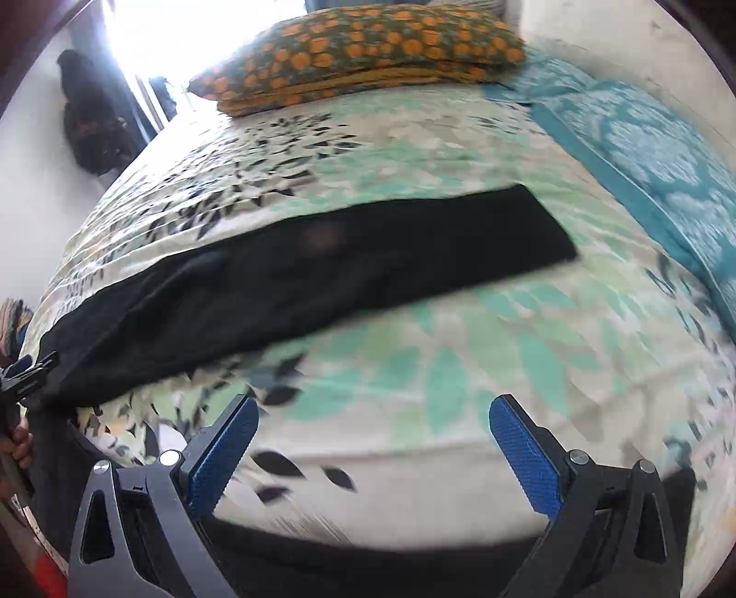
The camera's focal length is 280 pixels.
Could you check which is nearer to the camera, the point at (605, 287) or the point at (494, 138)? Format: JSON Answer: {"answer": "point at (605, 287)"}
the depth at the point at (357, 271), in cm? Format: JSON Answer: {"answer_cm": 25.4}
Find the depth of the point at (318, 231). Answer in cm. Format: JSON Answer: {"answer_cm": 29.5}
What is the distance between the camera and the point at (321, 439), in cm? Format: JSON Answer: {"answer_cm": 17.8}
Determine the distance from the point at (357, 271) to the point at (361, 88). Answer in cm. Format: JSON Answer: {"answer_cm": 70.0}
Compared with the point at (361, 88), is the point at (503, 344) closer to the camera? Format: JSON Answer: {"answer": true}
